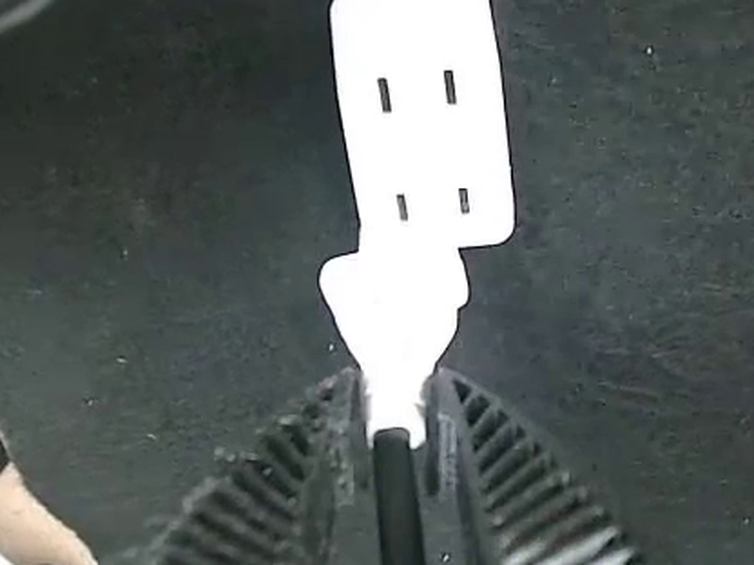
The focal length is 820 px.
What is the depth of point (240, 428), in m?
0.20
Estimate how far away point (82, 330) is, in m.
0.19
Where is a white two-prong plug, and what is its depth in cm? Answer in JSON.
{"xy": [397, 314], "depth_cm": 13.8}
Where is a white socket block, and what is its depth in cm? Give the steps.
Position in the image: (419, 87)
Opposite edges: (339, 100), (501, 84)
Apparent size = √((501 − 339)² + (100 − 84)²) = 163 px
Physical size ≈ 2.8 cm
Distance from the camera = focal length × physical size ÷ apparent size = 820 × 2.8 ÷ 163 = 14.1 cm
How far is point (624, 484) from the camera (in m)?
0.21
